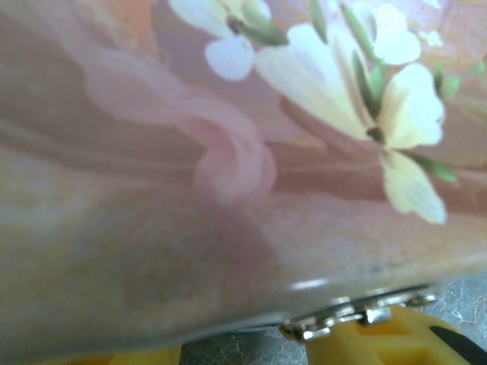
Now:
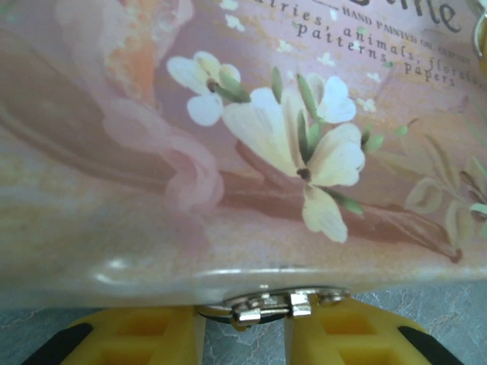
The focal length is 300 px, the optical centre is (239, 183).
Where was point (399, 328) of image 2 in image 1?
on the gripper
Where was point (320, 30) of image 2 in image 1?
out of view
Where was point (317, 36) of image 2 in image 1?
out of view
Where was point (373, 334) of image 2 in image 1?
on the gripper
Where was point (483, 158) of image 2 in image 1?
out of view
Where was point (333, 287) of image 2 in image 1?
moved
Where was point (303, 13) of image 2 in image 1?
out of view
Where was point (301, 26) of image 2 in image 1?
out of view
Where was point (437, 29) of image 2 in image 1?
out of view
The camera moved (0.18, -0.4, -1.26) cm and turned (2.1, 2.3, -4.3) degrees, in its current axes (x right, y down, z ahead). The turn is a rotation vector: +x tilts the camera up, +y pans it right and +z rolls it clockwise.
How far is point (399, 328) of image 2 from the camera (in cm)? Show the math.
In image 1: it moves with the camera, so can't triangulate
Estimated depth ~ 6.2 cm
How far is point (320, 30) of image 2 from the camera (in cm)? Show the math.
In image 1: out of view, so can't triangulate
Estimated depth ~ 6.0 cm
